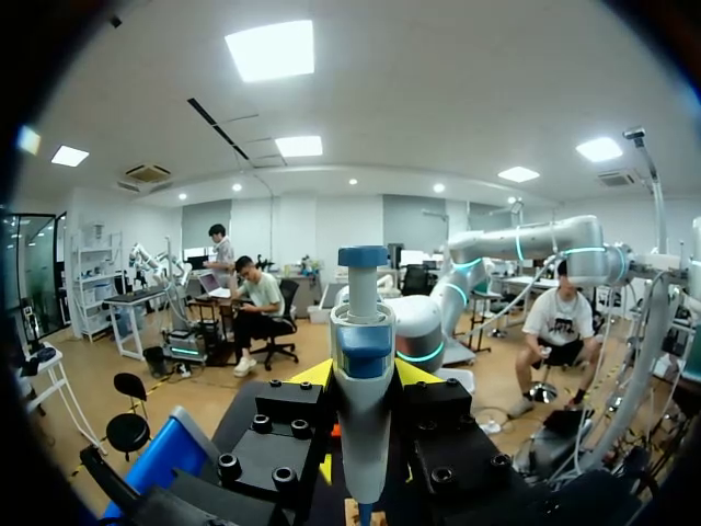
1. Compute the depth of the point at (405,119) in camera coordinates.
Roughly 213.7cm.
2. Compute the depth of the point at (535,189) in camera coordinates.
Roughly 392.9cm.
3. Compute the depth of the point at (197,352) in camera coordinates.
Roughly 192.4cm.
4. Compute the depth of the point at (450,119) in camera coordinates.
Roughly 201.8cm.
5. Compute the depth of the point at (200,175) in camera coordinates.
Roughly 316.4cm.
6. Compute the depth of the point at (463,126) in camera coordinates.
Roughly 210.7cm.
